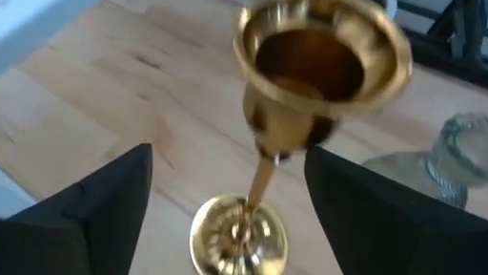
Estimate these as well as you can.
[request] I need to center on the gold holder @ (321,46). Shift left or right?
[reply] right
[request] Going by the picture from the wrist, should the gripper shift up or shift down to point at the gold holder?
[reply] up
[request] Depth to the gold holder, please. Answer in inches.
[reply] roughly 2.8 inches
